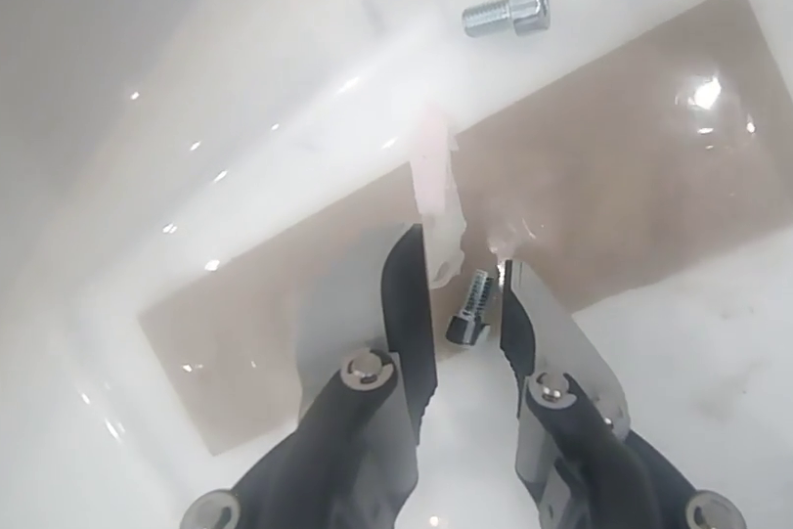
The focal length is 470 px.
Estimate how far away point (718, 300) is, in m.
0.13
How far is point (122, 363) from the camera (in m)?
0.18
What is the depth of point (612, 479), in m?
0.07
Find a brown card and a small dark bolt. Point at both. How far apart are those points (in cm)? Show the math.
Brown card: at (660, 151), depth ≈ 12.5 cm
Small dark bolt: at (468, 309), depth ≈ 13.5 cm
Gap across the image ≈ 6.7 cm
Depth gap = 13.5 - 12.5 = 1.0 cm
Total distance = √(gap across the image² + depth gap²) = √(6.7² + 1.0²) = 6.8 cm
